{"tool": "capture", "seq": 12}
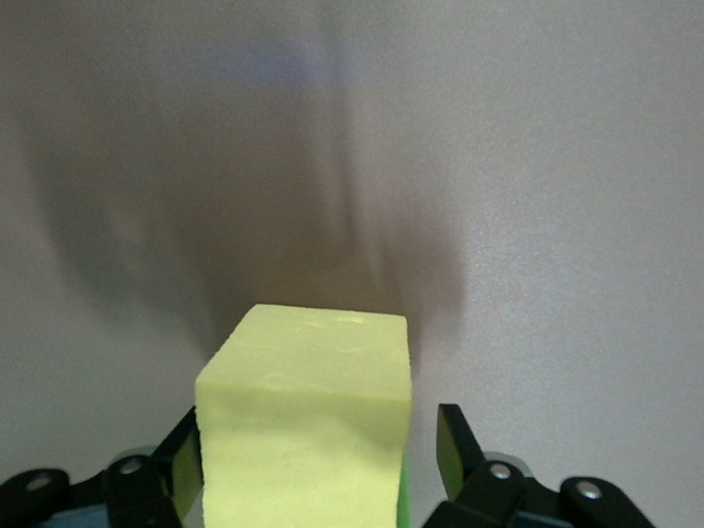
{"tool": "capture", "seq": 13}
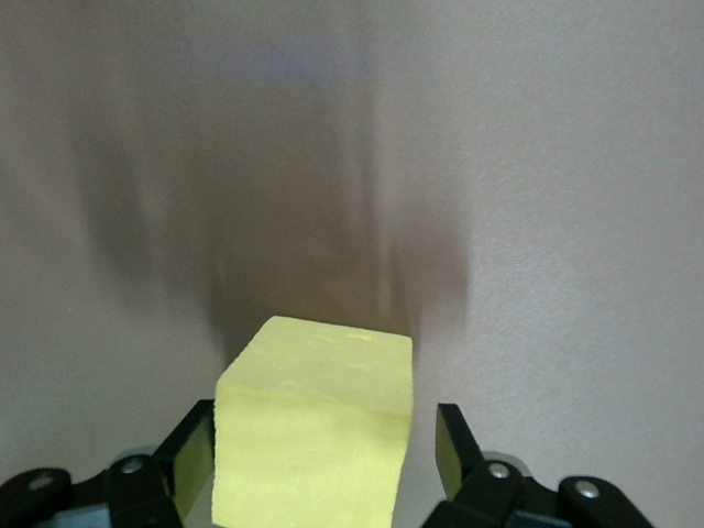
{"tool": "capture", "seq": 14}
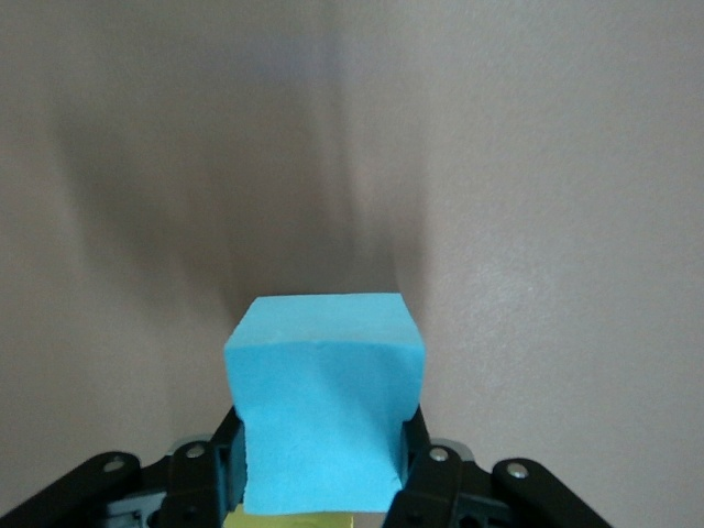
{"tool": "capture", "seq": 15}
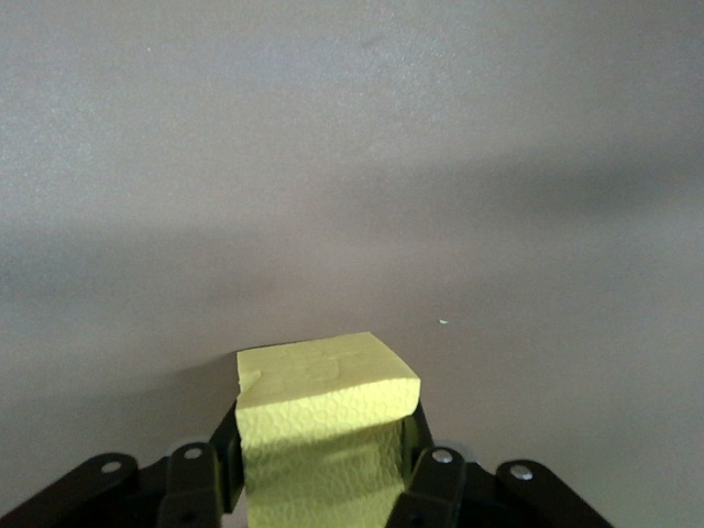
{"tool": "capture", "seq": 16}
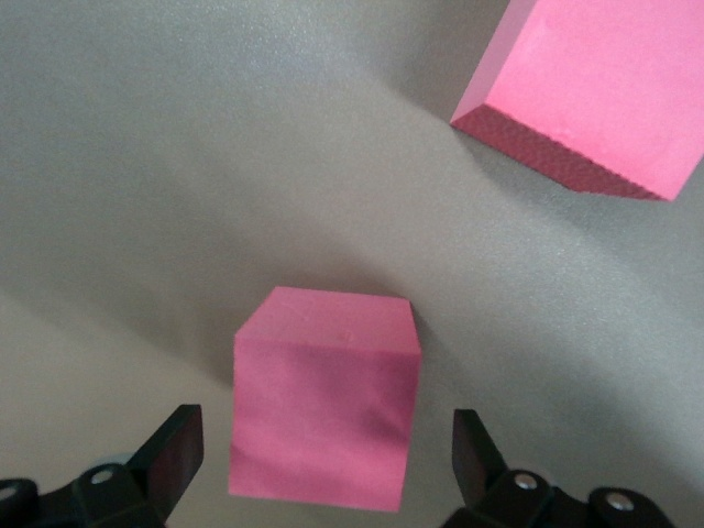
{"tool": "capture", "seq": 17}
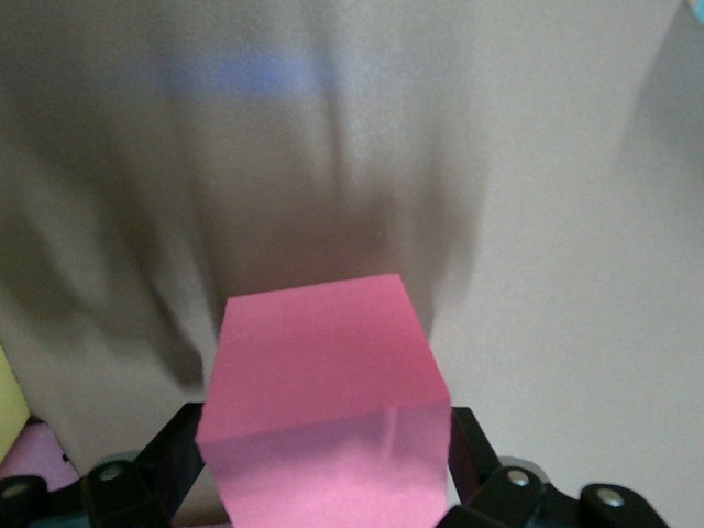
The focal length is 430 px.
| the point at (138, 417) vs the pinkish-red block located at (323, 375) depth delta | 57 millimeters |
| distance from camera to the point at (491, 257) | 150 millimeters |
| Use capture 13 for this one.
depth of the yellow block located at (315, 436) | 126 millimeters |
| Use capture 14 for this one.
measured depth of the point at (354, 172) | 170 millimeters |
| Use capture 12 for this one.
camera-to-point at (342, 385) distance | 121 millimeters |
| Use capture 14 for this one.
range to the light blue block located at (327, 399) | 131 millimeters |
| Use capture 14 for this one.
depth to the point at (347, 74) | 161 millimeters |
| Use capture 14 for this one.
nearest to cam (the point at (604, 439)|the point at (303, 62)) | the point at (303, 62) |
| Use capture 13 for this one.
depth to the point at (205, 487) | 217 millimeters |
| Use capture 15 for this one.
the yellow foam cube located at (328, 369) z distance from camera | 151 millimeters |
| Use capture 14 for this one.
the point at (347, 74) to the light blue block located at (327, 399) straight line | 118 millimeters |
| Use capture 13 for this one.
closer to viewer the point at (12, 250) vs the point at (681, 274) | the point at (681, 274) |
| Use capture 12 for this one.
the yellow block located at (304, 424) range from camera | 121 millimeters |
